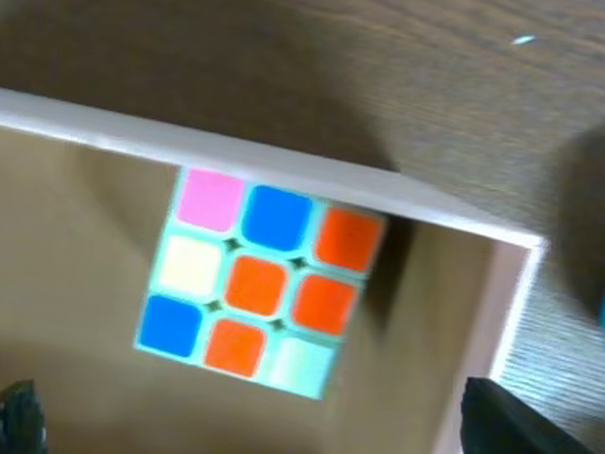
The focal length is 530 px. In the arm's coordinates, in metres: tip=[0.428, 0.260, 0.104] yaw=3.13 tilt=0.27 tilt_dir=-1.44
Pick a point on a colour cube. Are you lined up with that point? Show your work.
Colour cube: pixel (267, 250)
Where the gripper would land: (246, 310)
Offset right in the image ≈ 0.006 m
Offset up in the image ≈ 0.017 m
Image right, in the arm's axes = (cos(yaw), sin(yaw)) = (cos(3.13), sin(3.13)) = (-1.000, 0.012)
Image up, in the arm's axes = (-sin(yaw), cos(yaw)) = (-0.012, -1.000)
Move = offset right · image right + offset up · image up = 0.006 · (-1.000, 0.012) + 0.017 · (-0.012, -1.000) = (-0.006, -0.017) m
Goal = tip + move = (0.428, 0.260) + (-0.006, -0.017) = (0.422, 0.243) m
Distance to move = √((-0.006)² + (-0.017)²) = 0.018 m
Lined up (within 0.02 m)? 0.018 < 0.02, so yes
